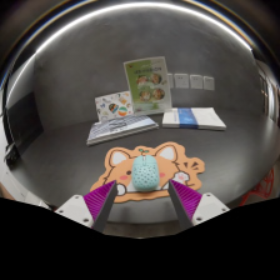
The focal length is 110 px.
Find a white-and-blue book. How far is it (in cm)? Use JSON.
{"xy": [194, 119], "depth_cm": 44.8}
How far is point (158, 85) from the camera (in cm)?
51.2
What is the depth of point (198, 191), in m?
0.185
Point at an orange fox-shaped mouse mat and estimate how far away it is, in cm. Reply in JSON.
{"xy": [120, 171], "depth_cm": 26.4}
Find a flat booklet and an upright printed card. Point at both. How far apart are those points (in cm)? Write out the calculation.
Flat booklet: at (121, 129), depth ≈ 46.4 cm
Upright printed card: at (149, 87), depth ≈ 51.9 cm
Offset across the image ≈ 26.1 cm
Depth offset = 51.9 − 46.4 = 5.5 cm
Straight-line distance = √(offset across the image² + depth offset²) = √(26.1² + 5.5²) = 26.7 cm
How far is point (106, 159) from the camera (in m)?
0.312
